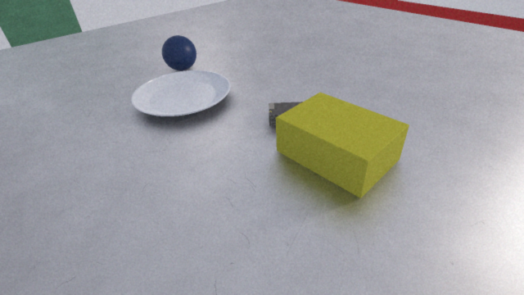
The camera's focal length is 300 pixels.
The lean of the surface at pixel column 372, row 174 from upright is 0°.
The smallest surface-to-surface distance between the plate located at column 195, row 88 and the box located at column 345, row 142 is 5.4 in.
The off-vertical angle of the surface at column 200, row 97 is 90°.
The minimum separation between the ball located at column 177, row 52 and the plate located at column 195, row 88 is 0.7 in.
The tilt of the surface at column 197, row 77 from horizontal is 22°.
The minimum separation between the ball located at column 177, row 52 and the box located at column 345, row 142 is 11.7 in.
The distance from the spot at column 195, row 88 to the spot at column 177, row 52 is 3.4 in.
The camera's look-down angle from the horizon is 37°.
